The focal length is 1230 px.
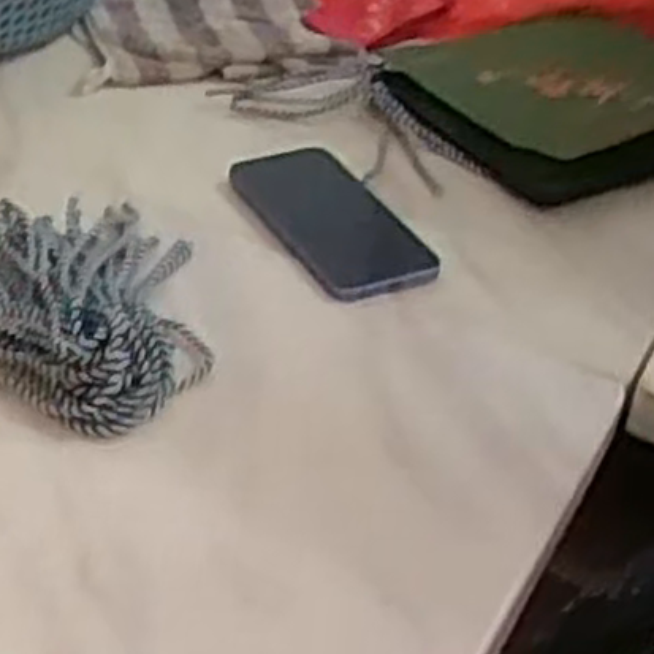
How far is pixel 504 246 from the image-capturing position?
2.371ft

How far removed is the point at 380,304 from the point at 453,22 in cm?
37.3

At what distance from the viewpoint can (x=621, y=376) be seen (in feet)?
2.129

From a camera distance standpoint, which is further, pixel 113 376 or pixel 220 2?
pixel 220 2

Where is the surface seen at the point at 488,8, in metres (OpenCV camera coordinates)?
(0.129, -0.254, 0.976)

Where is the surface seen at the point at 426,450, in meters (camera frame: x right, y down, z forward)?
(0.047, 0.058, 0.593)

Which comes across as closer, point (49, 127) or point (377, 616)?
point (377, 616)

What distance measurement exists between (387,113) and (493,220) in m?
0.131

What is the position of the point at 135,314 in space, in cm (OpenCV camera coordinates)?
(-9.7, -0.6, 62.0)

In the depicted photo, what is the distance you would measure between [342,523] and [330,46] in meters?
0.450

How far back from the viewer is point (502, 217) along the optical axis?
2.468 feet

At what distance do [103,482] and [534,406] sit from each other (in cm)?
21.5

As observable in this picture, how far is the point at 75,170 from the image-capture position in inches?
29.94

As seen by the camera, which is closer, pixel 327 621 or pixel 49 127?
pixel 327 621

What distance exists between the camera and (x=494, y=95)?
2.790 ft

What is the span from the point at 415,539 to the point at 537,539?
52 millimetres

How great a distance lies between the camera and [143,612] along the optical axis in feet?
1.611

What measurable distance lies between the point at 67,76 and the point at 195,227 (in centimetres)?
20.8

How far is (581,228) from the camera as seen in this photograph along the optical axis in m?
0.756

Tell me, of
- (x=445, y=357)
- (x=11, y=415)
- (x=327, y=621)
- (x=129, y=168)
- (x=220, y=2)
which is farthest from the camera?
(x=220, y=2)

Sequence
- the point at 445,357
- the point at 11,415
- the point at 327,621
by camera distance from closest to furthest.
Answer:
the point at 327,621, the point at 11,415, the point at 445,357

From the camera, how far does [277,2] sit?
3.116 feet

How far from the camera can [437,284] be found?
0.691 meters
